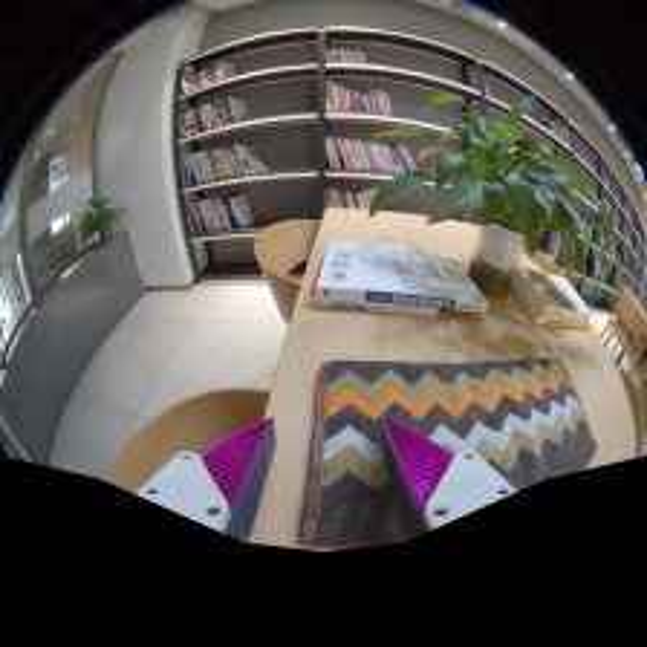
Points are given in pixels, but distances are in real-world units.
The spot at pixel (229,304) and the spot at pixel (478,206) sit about 1.7 metres from each other.
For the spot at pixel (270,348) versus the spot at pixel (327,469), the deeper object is the spot at pixel (270,348).
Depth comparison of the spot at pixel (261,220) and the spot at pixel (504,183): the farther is the spot at pixel (261,220).
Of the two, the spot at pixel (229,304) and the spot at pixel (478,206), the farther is the spot at pixel (229,304).
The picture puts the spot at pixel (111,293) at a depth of 1.4 metres.
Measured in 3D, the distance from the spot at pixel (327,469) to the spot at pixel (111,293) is 2.1 metres.
